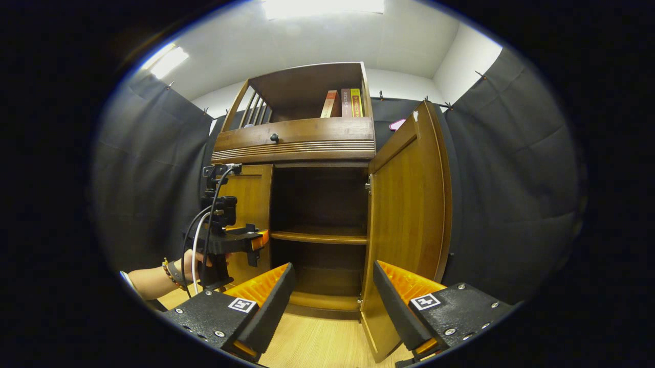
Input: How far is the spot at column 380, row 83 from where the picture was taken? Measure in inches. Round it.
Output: ~59 inches
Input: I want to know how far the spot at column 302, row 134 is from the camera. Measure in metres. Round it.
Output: ~0.47 metres
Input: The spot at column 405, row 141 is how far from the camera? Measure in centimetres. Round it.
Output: ~18 centimetres
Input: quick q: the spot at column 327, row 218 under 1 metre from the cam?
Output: yes
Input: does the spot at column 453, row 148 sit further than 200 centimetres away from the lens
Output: no
